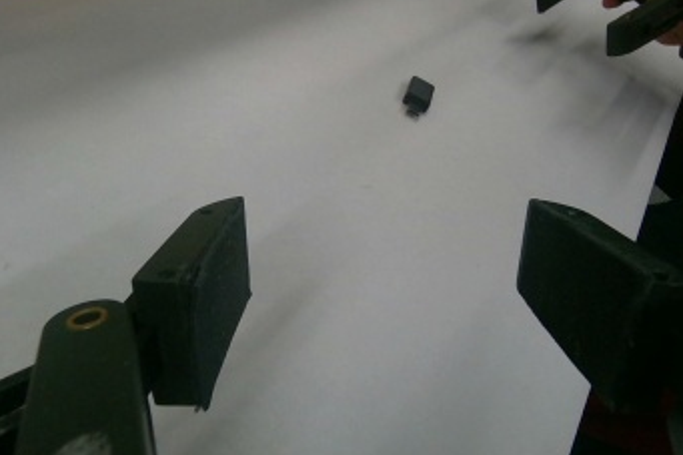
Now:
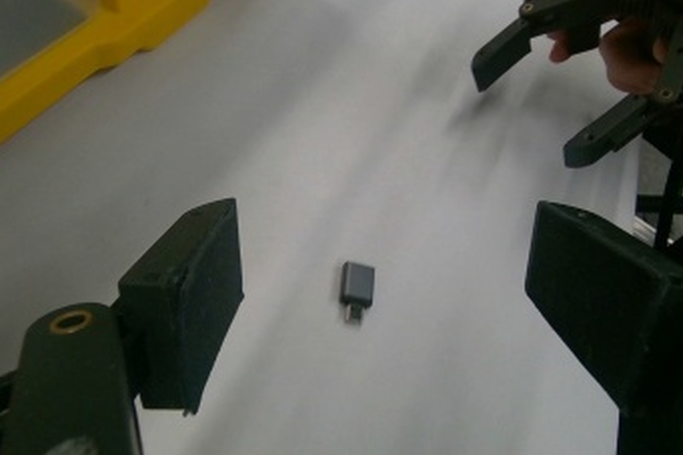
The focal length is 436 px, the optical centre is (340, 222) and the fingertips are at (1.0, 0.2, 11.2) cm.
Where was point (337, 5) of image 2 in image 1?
out of view
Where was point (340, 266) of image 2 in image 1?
[406, 83]
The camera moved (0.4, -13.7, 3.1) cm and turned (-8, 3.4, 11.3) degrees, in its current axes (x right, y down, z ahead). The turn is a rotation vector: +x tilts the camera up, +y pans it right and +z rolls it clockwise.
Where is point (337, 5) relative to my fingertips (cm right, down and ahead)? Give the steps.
In image 1: out of view, so can't triangulate
Depth ≈ 29.0 cm
Right of the camera ≈ -0.2 cm
Down from the camera ≈ -14.6 cm
Offset = (right, down, depth) - fingertips = (-0.2, -14.6, 29.0) - (1.0, 0.2, 11.2) = (-1.2, -14.8, 17.8) cm
Between the fingers? no
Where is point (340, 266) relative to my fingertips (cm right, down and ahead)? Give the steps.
In image 1: (406, 83)
Lens distortion: small
With the camera's turn undone = (406, 83) rotated by (8, -3.4, -11.3) degrees = (347, 5)
Disparity in y = 5 - 266 = -261 px
Pixels from centre = 5 - 222 = -217 px
Depth = (focal length · move down - pixels from centre · move ahead) / disparity = (436 · (-13.7) - (-217) · 3.1) / (-261) = (-5973.2 - (-672.7)) / (-261) = -5300.5 / (-261) = 20.3 cm
Right of the camera = (x - centre x) · depth / focal length = (340 - 340) · 20.3 / 436 = 0.0 cm
Down from the camera = (y - centre y) · depth / focal length = (266 - 222) · 20.3 / 436 = 2.0 cm
Offset = (right, down, depth) - fingertips = (0.0, 2.0, 20.3) - (1.0, 0.2, 11.2) = (-1.0, 1.8, 9.1) cm
Between the fingers? no
